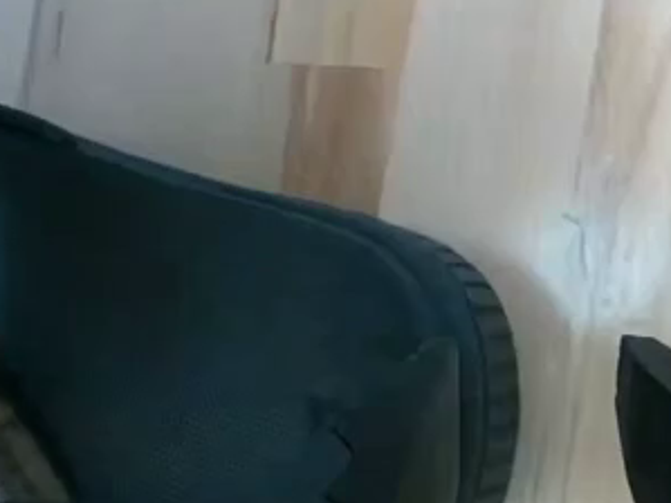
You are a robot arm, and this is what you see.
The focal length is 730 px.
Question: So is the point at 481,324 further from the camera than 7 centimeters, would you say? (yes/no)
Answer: yes

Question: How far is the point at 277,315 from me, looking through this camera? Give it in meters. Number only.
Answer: 0.151

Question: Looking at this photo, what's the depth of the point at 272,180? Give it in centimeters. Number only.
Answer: 18.1

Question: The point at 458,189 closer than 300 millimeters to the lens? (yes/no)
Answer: yes

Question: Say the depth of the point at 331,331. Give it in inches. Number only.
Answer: 5.7

